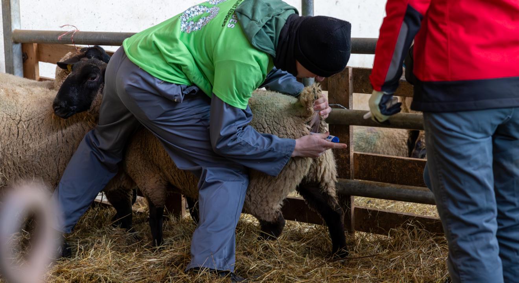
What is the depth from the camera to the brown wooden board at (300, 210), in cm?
338.7
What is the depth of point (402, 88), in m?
3.062
